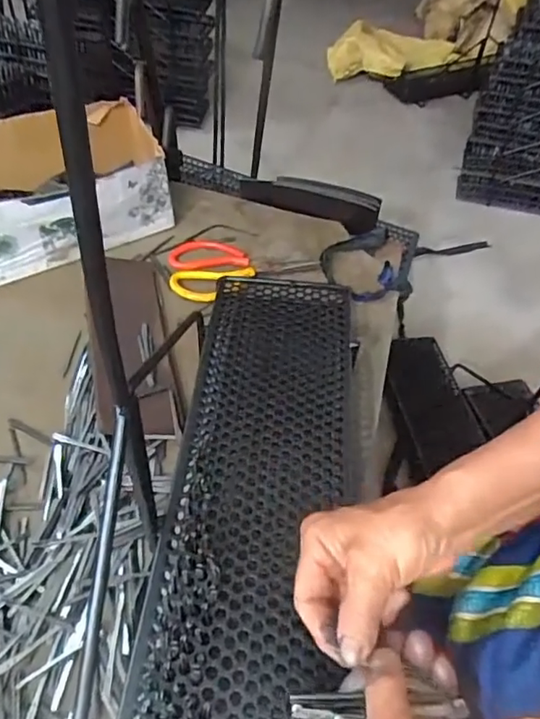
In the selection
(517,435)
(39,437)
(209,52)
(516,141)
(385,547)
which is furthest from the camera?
(209,52)

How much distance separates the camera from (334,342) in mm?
560

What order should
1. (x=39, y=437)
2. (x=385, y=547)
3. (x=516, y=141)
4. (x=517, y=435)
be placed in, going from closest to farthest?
(x=385, y=547), (x=517, y=435), (x=39, y=437), (x=516, y=141)

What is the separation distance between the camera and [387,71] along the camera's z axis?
2.06m

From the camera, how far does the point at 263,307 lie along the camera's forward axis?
597mm

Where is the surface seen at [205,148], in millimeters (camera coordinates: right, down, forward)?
(-256, -832, 2143)

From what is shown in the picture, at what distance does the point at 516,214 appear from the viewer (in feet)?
5.46

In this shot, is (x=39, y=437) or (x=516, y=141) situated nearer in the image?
(x=39, y=437)

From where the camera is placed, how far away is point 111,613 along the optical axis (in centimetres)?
44.3

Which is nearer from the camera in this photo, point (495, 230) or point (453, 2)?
point (495, 230)

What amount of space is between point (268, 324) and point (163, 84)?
174.4 cm

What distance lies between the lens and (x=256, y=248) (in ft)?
2.44

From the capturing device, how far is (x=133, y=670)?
367 millimetres

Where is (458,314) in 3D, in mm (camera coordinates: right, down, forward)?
(483, -118, 1453)

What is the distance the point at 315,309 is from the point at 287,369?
8.4 cm

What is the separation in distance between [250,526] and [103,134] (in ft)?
2.13

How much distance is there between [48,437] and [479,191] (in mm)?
1510

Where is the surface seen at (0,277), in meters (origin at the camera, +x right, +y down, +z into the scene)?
(-0.341, -0.104, 0.681)

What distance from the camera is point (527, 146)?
4.984 feet

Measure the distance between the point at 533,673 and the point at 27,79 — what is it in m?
1.49

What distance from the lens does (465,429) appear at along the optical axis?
1173mm

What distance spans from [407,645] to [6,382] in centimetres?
48.1
